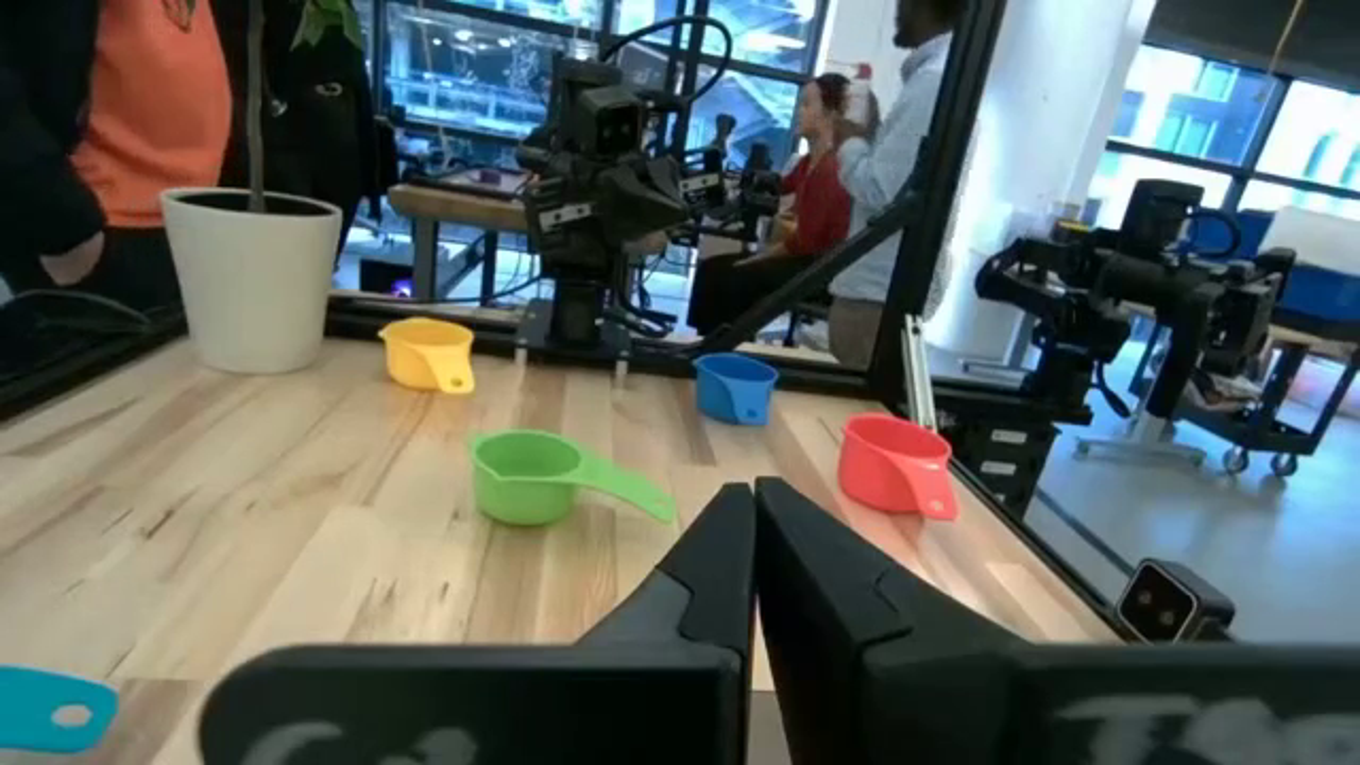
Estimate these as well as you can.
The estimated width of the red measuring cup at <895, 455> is 0.084 m.
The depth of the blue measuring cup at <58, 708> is 0.240 m.
